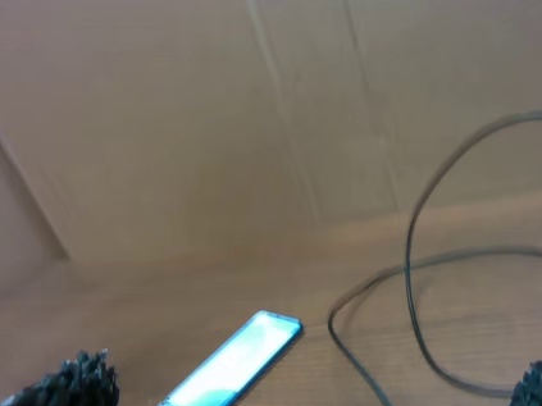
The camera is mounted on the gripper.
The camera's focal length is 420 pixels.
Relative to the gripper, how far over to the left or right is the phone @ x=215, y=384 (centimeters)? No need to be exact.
It's 11 centimeters left.
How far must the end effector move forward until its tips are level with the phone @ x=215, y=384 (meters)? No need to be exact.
Estimated 0.24 meters.
